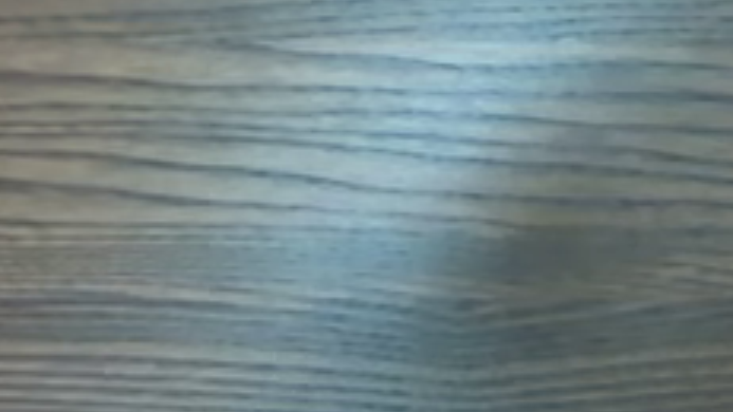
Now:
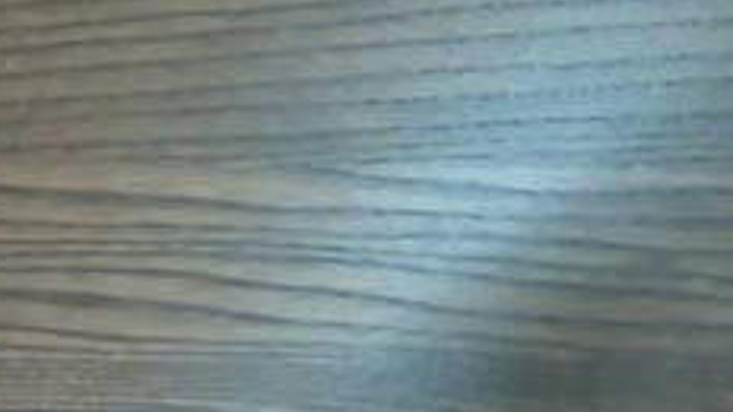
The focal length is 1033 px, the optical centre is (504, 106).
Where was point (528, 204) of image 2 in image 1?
[453, 79]
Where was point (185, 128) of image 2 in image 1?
[90, 3]
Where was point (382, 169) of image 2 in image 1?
[300, 44]
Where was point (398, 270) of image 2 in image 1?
[318, 149]
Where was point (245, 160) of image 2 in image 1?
[155, 35]
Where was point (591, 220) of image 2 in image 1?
[519, 95]
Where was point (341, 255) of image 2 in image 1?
[258, 134]
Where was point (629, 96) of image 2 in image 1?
out of view
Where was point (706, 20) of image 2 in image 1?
out of view
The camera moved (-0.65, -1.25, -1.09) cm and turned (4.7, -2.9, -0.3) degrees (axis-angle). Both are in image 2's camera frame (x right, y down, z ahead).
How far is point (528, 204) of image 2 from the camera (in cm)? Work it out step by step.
In image 1: (453, 79)
Lens distortion: small
With the camera's turn undone = (453, 79) rotated by (-4.7, 2.9, 0.3) degrees = (505, 164)
Shift in y = 164 − 204 = -40 px
Pixels from centre = 164 − 106 = 58 px
Depth = (focal length × move down − pixels from centre × move ahead) / shift = (1033 × (-1.25) − 58 × (-1.09)) / (-40) = (-1291.25 − (-63.22)) / (-40) = -1228.03 / (-40) = 30.7 cm
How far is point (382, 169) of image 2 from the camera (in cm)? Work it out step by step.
In image 1: (300, 44)
Lens distortion: small
With the camera's turn undone = (300, 44) rotated by (-4.7, 2.9, 0.3) degrees = (354, 128)
Shift in y = 128 − 169 = -41 px
Pixels from centre = 128 − 106 = 22 px
Depth = (focal length × move down − pixels from centre × move ahead) / shift = (1033 × (-1.25) − 22 × (-1.09)) / (-41) = (-1291.25 − (-23.98)) / (-41) = -1267.27 / (-41) = 30.9 cm
